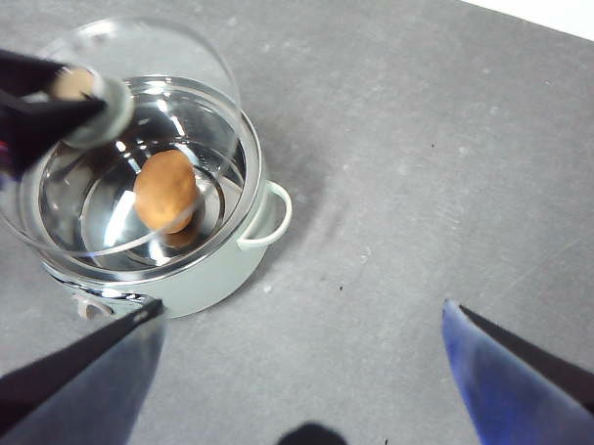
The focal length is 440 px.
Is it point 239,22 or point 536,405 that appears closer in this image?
point 536,405

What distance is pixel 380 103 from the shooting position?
635mm

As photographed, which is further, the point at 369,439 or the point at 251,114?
the point at 251,114

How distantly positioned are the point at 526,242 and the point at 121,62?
627 mm

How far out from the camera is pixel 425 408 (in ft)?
1.499

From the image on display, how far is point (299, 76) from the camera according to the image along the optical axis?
66.2cm

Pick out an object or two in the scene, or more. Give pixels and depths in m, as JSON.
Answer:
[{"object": "potato", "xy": [165, 191], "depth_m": 0.452}]

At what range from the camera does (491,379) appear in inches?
4.04

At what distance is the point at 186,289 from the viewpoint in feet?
1.389

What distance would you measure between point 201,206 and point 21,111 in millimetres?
229

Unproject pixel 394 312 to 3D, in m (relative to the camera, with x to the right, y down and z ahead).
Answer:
(0.112, 0.103, 0.502)

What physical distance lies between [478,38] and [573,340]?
46.3 cm

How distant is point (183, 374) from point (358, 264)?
0.232m

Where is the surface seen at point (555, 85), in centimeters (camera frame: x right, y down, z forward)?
(37.4, -19.9, 63.7)

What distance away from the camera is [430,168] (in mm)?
584

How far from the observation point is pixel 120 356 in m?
0.101

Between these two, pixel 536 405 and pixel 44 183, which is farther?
pixel 44 183

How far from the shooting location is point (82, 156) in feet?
1.613
